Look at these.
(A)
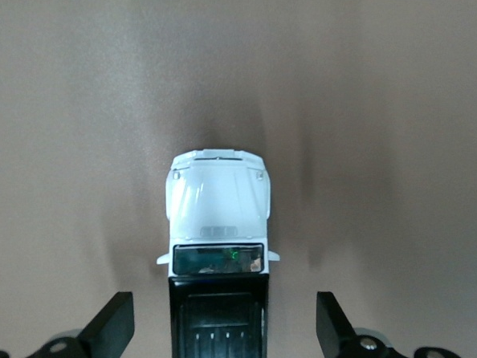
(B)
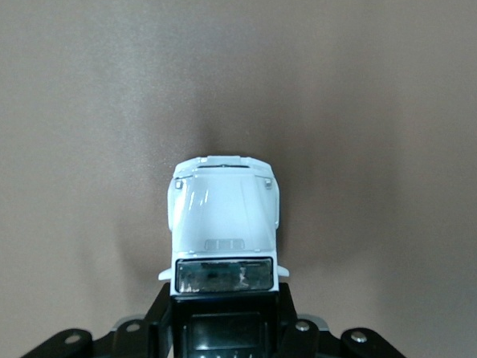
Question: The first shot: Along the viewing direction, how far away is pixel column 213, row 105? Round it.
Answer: About 17cm.

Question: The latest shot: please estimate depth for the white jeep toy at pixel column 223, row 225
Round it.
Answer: About 13cm.

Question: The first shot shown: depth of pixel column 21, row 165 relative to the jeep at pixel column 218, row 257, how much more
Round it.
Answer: About 3cm.

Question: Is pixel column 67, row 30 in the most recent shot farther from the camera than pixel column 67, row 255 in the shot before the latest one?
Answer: No.

